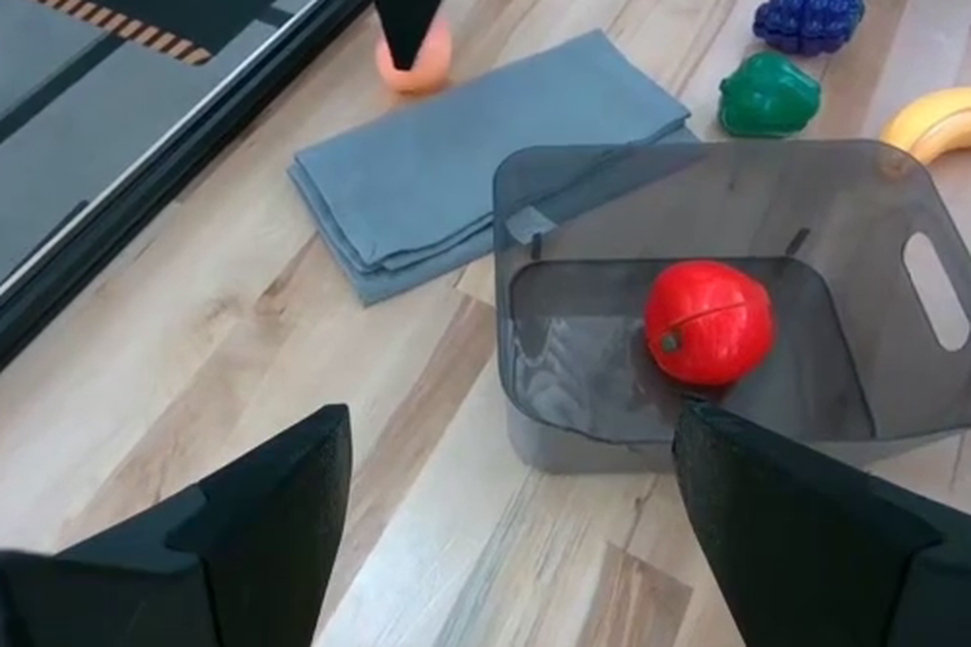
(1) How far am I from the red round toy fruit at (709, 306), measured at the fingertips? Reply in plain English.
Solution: From the end effector fingertips to the red round toy fruit at (709, 306) it is 20.7 cm.
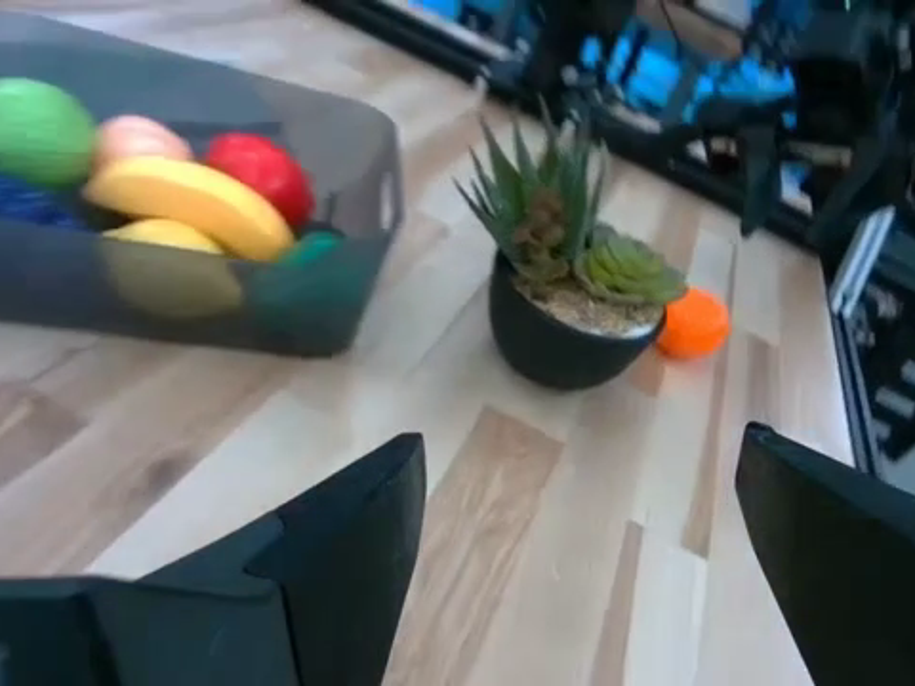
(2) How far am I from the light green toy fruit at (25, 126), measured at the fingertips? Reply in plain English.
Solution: From the end effector fingertips to the light green toy fruit at (25, 126) it is 28.7 cm.
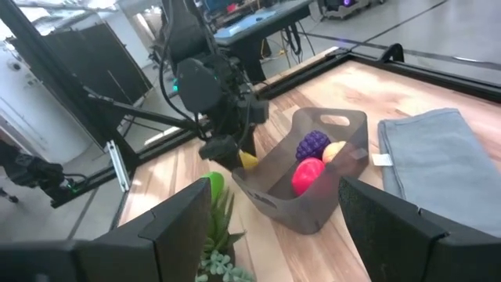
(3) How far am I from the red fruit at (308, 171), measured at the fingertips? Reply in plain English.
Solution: From the end effector fingertips to the red fruit at (308, 171) it is 27.3 cm.
